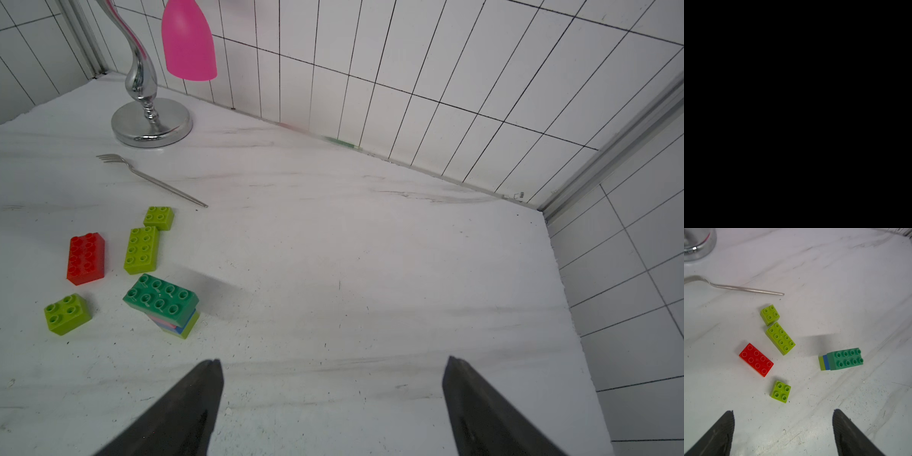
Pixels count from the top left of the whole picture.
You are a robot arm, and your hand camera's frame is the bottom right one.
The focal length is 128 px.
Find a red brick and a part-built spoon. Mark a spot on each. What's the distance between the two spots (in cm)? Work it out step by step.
Red brick: pixel (756, 359), depth ≈ 25.3 cm
Part-built spoon: pixel (845, 359), depth ≈ 24.9 cm
Offset in the image plane ≈ 17.4 cm
Depth offset = 25.3 − 24.9 = 0.4 cm
Distance = √(offset in the image plane² + depth offset²) = √(17.4² + 0.4²) = 17.4 cm
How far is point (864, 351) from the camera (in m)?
0.36
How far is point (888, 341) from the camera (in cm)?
40.2
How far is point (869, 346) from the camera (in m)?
0.37
